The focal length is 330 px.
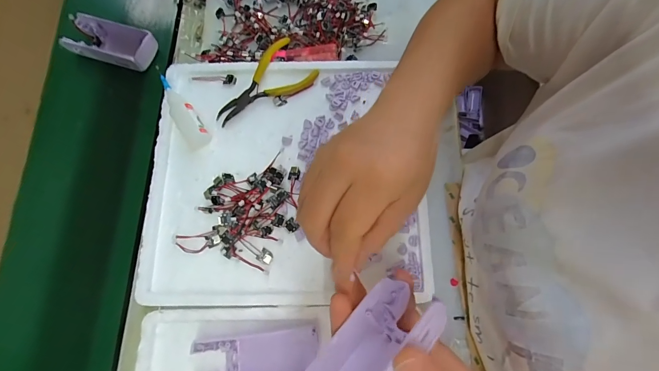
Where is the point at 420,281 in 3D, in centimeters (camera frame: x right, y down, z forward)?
(8.5, 8.9, 31.1)

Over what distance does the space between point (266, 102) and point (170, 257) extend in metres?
0.184

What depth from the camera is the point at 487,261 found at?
258 mm

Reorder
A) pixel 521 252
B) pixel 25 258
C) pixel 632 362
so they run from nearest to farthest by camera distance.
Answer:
pixel 632 362, pixel 521 252, pixel 25 258

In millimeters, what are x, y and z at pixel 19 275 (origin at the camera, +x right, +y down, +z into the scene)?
(-292, 84, 319)

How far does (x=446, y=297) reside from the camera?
327 mm

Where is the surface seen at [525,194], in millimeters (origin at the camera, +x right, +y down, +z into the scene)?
(135, 6, 229)

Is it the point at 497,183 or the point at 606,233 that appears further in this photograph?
the point at 497,183

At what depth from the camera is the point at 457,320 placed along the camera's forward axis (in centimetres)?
31.8

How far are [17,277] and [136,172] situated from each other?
0.141 metres

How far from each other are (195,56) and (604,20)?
377 mm

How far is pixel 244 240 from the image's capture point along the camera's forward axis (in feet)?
1.060

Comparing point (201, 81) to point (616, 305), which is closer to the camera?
point (616, 305)

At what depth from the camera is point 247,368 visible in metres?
0.290

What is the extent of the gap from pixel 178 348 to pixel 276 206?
15.3 centimetres

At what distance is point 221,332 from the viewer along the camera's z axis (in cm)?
30.0

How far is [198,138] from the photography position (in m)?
0.349

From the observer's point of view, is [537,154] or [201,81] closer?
[537,154]

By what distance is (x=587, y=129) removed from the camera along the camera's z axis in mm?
213

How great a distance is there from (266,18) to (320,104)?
5.60 inches

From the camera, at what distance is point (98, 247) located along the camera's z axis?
35.8cm

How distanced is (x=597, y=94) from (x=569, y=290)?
0.124 m

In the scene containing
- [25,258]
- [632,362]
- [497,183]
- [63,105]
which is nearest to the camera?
[632,362]
